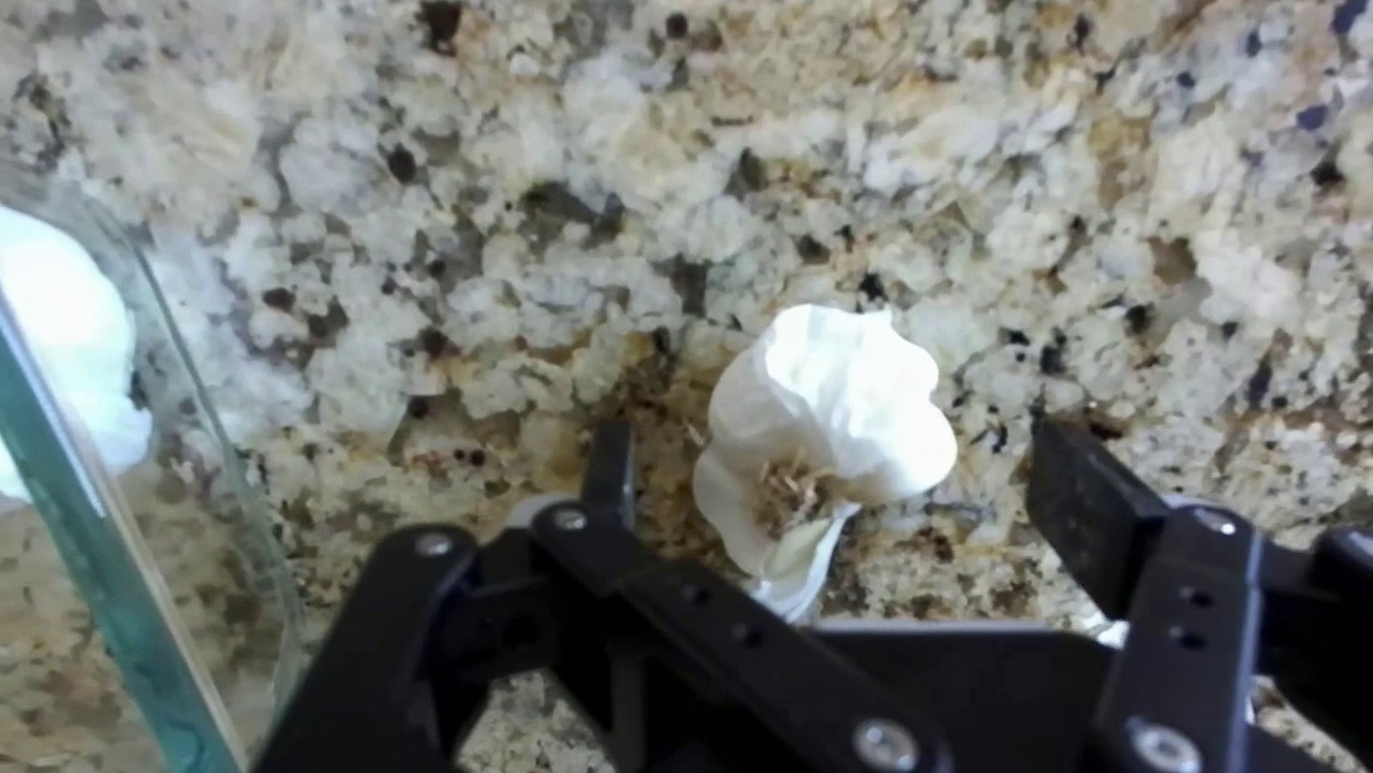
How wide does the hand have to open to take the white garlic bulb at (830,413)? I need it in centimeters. 3.7 cm
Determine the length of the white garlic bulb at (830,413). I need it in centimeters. 5.3 cm
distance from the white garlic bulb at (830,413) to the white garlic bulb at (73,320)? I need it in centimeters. 14.1 cm
